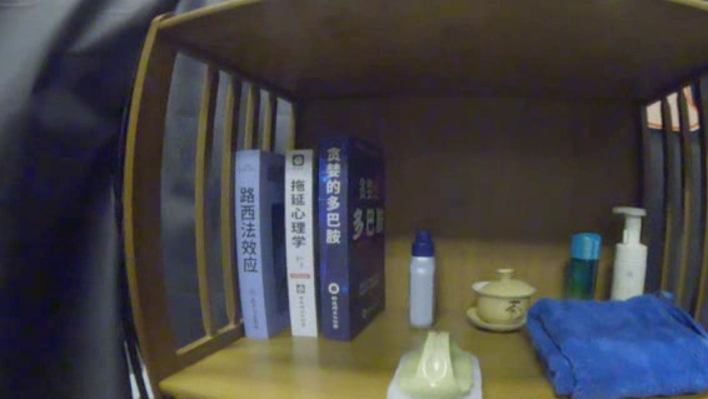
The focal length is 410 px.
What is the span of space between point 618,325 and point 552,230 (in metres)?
0.249

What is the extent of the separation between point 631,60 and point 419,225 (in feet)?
1.293

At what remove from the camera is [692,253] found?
34.5 cm

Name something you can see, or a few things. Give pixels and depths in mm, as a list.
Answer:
- scrub brush (437, 367): 271 mm
- saucer (499, 328): 450 mm
- folded blue towel (627, 348): 258 mm
- small white bottle (422, 279): 496 mm
- white pump bottle (629, 254): 431 mm

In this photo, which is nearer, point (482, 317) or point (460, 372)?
point (460, 372)

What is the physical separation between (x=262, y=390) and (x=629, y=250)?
1.534 feet

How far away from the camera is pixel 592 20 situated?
0.294 metres

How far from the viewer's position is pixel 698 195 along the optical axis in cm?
34.4

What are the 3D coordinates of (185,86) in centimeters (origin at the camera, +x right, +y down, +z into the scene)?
(-33.7, -26.2, 73.6)

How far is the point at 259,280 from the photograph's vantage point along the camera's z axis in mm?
465

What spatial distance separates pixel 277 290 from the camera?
0.487 m

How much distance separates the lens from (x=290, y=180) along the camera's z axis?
487 mm

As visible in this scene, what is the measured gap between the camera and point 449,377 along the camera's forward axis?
26.3cm

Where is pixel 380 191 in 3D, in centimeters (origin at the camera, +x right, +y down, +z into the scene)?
(3.8, -1.3, 59.4)

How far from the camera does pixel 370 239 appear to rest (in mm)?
539

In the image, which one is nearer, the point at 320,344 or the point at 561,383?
the point at 561,383

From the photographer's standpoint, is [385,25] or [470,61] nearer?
[385,25]

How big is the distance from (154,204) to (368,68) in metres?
0.307
